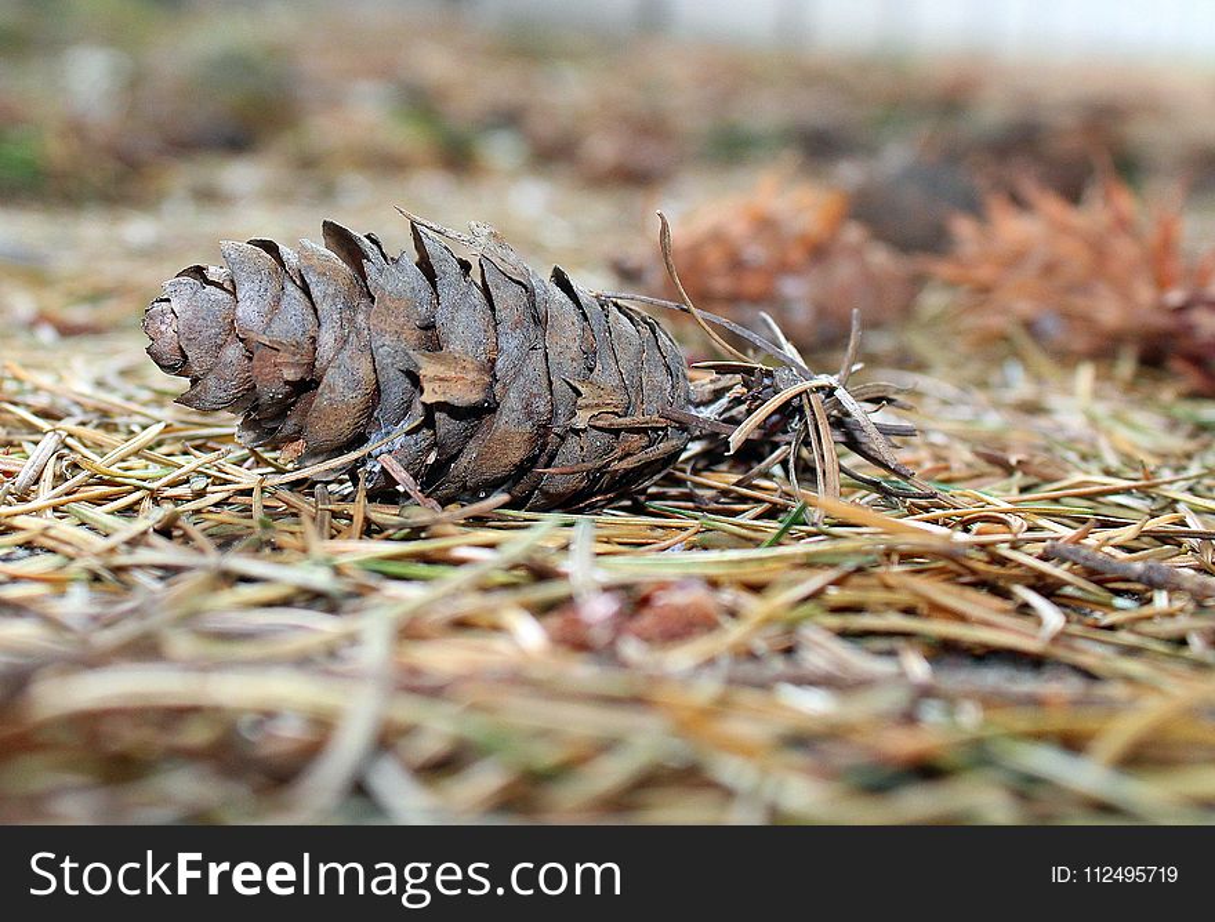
1. distance from the pine cone seen at x=425, y=367 to the spot at x=493, y=267?
1. 0.032m
2. 0.016m
2
2. distance from the spot at x=134, y=758 to the spot at x=341, y=376?
1. 0.050m
2. 0.029m
1
3. how about the pine cone seen at x=425, y=367, is it farther than 0.085m from the camera
1. Yes
2. No
1
4. I need to know: is the spot at x=134, y=758 nearer the camera than the spot at x=441, y=420 is?
1. No
2. Yes
2
5. Does the spot at x=493, y=267 fall at a range of less than 0.22m from the camera?
1. No
2. Yes
2
6. Would you say the spot at x=341, y=376 sits under 0.3m away from the camera?
1. No
2. Yes
2
